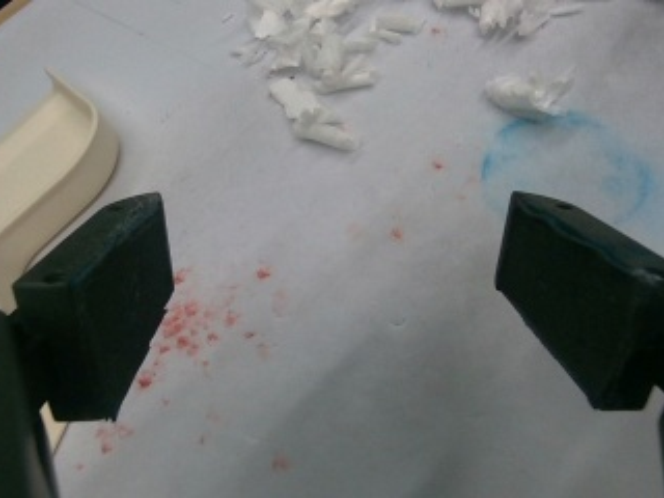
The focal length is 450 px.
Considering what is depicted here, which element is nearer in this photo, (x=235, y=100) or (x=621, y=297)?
(x=621, y=297)

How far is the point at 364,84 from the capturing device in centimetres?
18.4

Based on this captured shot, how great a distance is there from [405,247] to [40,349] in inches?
4.00

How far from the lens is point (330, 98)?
0.608 feet

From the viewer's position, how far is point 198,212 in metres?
0.173

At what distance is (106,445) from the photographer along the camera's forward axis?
0.134 metres

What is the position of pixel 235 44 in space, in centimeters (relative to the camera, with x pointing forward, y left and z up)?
(22.5, 4.9, 10.3)

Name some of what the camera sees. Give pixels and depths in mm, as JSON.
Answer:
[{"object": "paper scraps", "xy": [318, 52], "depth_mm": 196}]

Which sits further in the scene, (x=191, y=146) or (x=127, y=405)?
(x=191, y=146)

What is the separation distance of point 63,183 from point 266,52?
0.357 feet

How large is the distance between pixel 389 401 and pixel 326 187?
77 millimetres

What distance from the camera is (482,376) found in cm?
11.7

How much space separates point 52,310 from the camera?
0.221 feet

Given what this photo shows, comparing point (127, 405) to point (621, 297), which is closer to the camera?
point (621, 297)

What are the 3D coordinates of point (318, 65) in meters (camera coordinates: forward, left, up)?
(0.193, 0.006, 0.079)

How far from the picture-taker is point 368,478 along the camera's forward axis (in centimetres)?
11.2

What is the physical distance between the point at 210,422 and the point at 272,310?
0.038 meters

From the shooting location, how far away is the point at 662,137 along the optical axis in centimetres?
13.8
